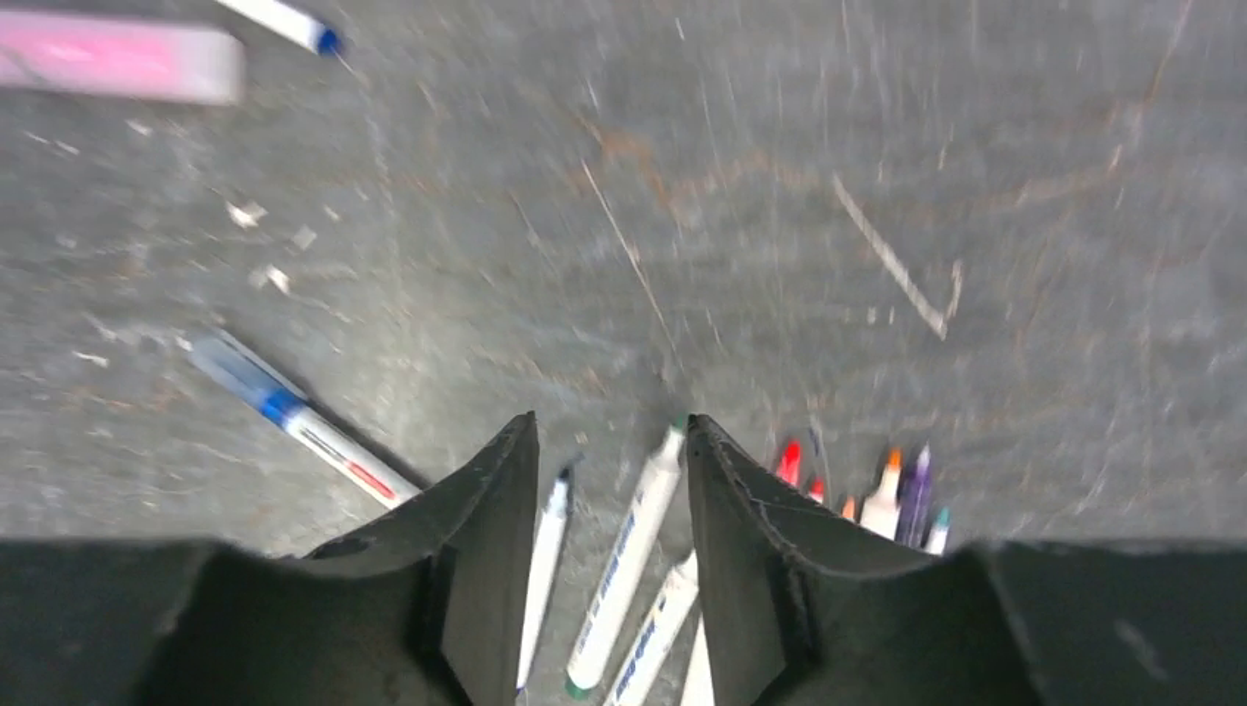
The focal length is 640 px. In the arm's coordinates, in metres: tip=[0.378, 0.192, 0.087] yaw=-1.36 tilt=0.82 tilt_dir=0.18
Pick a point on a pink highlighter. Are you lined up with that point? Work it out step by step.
Pink highlighter: at (66, 52)
Spot straight below the gripper: (610, 386)
Offset right in the image: about -0.175 m
Offset up in the image: about 0.111 m
Image right, in the arm's axes = (cos(yaw), sin(yaw)) = (cos(-1.36), sin(-1.36)) = (0.209, -0.978)
Image up, in the arm's axes = (-sin(yaw), cos(yaw)) = (0.978, 0.209)
Move = offset right * image right + offset up * image up = -0.175 * (0.209, -0.978) + 0.111 * (0.978, 0.209) = (0.072, 0.194) m
Target = tip + move = (0.378, 0.192) + (0.072, 0.194) = (0.450, 0.386) m
Distance to move = sqrt(0.072^2 + 0.194^2) = 0.207 m
Lined up (within 0.02 m)? 0.207 >= 0.02, so no
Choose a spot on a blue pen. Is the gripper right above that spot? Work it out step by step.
Blue pen: at (227, 361)
Spot straight below the gripper: (610, 386)
Offset right in the image: about -0.135 m
Offset up in the image: about 0.009 m
Image right, in the arm's axes = (cos(yaw), sin(yaw)) = (cos(-1.36), sin(-1.36)) = (0.209, -0.978)
Image up, in the arm's axes = (-sin(yaw), cos(yaw)) = (0.978, 0.209)
Move = offset right * image right + offset up * image up = -0.135 * (0.209, -0.978) + 0.009 * (0.978, 0.209) = (-0.019, 0.134) m
Target = tip + move = (0.378, 0.192) + (-0.019, 0.134) = (0.359, 0.326) m
Distance to move = sqrt((-0.019)^2 + 0.134^2) = 0.135 m
Lined up (within 0.02 m)? 0.135 >= 0.02, so no
